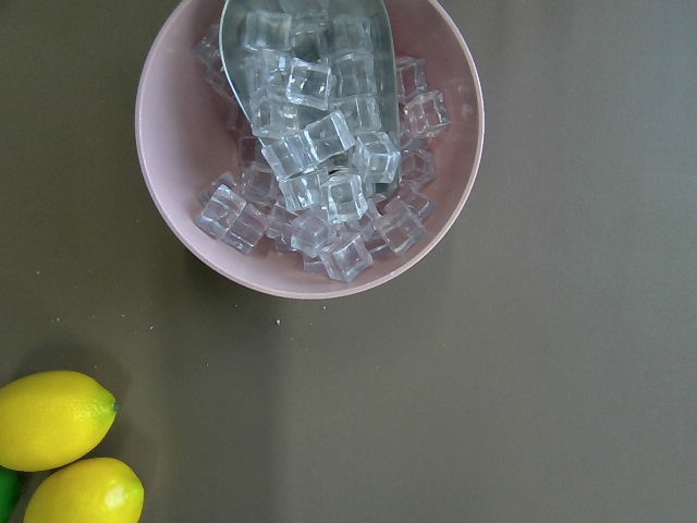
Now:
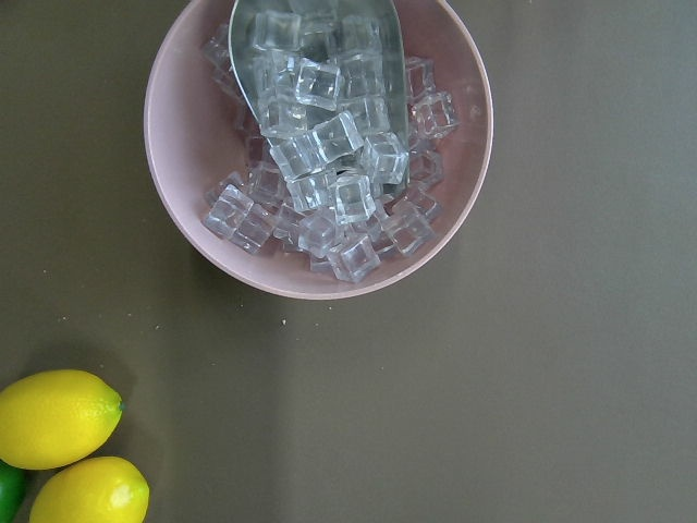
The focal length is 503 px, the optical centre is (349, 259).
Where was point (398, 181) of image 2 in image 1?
[389, 180]
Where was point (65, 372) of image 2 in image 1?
[59, 373]
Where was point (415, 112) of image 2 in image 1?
[407, 112]
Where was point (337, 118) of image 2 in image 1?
[328, 117]
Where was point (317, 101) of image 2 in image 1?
[308, 101]
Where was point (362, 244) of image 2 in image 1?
[354, 243]
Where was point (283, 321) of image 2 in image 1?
[277, 321]
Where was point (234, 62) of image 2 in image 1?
[225, 62]
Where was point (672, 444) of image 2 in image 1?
[665, 440]
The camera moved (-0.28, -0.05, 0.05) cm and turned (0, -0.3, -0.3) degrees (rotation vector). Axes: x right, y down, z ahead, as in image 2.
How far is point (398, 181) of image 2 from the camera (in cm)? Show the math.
Same point in image 1: (389, 180)
Lens distortion: small
With the camera's turn undone = (389, 180) rotated by (0, 0.3, 0.3) degrees = (392, 180)
Parallax in x = 392 - 398 = -6 px, too small to triangulate
Depth ~ 29.9 cm
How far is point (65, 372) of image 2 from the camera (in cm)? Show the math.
Same point in image 1: (59, 373)
Lens distortion: small
With the camera's turn undone = (59, 373) rotated by (0, 0.3, 0.3) degrees = (62, 371)
Parallax in x = 62 - 65 = -3 px, too small to triangulate
Depth ~ 36.3 cm
